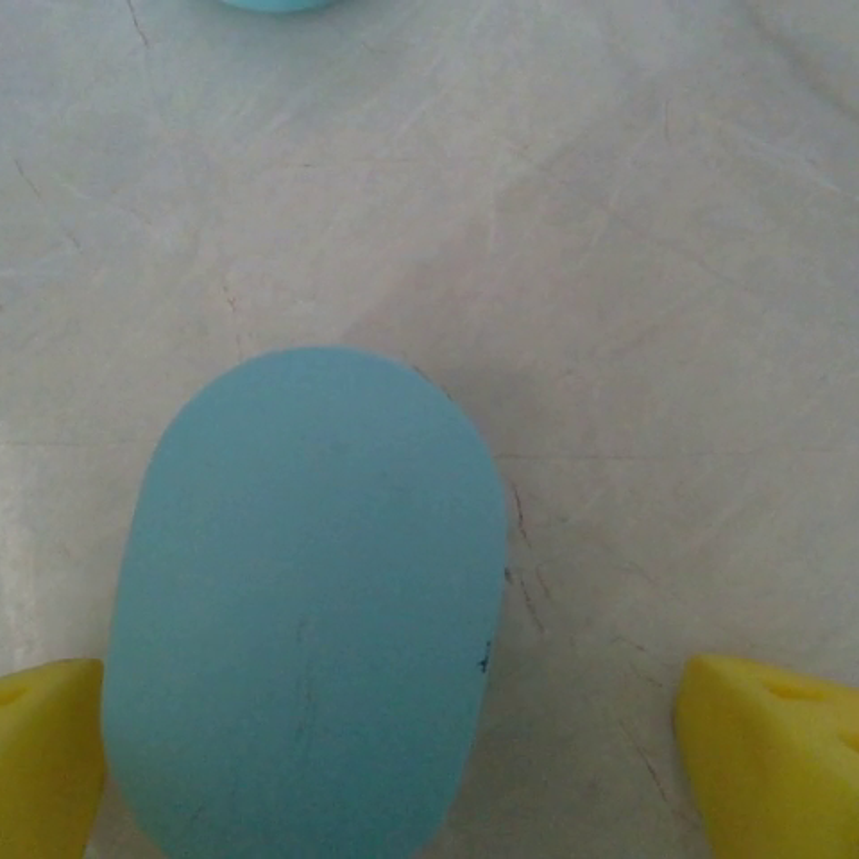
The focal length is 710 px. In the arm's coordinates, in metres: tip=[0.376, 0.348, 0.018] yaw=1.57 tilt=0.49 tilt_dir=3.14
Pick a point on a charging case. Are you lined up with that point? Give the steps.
Charging case: pixel (305, 600)
Spot straight below the gripper: (393, 697)
Gap right in the picture ≈ -0.009 m
Gap up in the picture ≈ 0.017 m
Picture right, in the arm's axes = (cos(yaw), sin(yaw)) = (cos(1.57), sin(1.57)) = (0.001, 1.000)
Picture up, in the arm's axes = (-sin(yaw), cos(yaw)) = (-1.000, 0.001)
Move = gap right × picture right + gap up × picture up = -0.009 × (0.001, 1.000) + 0.017 × (-1.000, 0.001) = (-0.017, -0.009) m
New position = tip + move = (0.376, 0.348) + (-0.017, -0.009) = (0.359, 0.339) m
Length of the move = √((-0.017)² + (-0.009)²) = 0.019 m
Lined up (within 0.02 m)? 0.019 < 0.02, so yes
